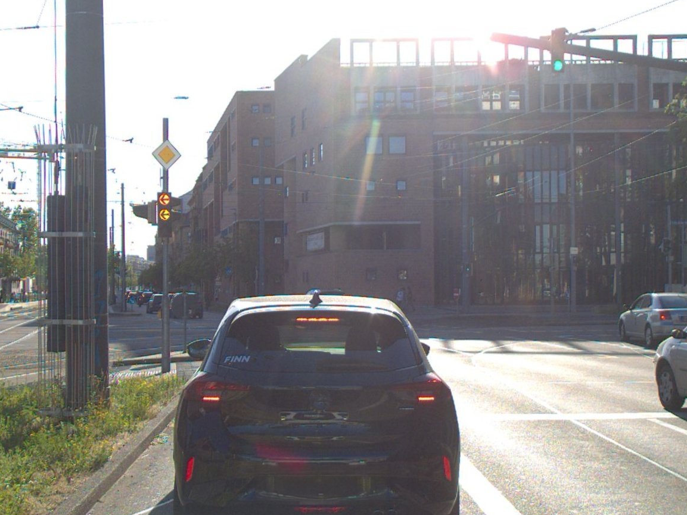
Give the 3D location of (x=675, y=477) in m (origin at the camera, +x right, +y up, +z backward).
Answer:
(2.77, -1.75, -8.00)

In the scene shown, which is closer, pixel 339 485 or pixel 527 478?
pixel 339 485

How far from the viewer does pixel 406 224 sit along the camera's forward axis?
75.8 m

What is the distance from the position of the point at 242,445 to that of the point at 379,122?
7080 centimetres

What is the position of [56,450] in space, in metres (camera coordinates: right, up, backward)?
(-2.47, -1.58, -8.20)

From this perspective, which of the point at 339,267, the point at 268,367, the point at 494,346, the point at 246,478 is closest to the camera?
the point at 246,478

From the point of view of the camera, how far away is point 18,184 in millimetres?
38173

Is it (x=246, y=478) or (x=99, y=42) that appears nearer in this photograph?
(x=246, y=478)

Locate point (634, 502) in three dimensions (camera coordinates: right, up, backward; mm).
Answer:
(2112, -1700, -6975)

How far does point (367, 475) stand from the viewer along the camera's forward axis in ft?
17.5

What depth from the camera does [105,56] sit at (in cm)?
1094

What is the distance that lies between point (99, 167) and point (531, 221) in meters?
63.8

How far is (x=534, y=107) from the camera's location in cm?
7633

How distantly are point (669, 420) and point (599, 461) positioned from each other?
10.3 feet

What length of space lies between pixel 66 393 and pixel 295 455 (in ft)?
25.9

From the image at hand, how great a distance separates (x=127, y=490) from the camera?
286 inches

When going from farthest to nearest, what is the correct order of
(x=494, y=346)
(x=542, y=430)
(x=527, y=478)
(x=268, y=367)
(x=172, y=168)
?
(x=494, y=346)
(x=172, y=168)
(x=542, y=430)
(x=527, y=478)
(x=268, y=367)

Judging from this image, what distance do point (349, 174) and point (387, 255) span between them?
669 centimetres

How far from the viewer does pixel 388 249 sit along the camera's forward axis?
245 feet

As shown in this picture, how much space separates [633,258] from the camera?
71703 mm

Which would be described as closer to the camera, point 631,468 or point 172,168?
point 631,468

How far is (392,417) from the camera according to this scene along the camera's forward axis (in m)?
5.30

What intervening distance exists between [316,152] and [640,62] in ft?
199
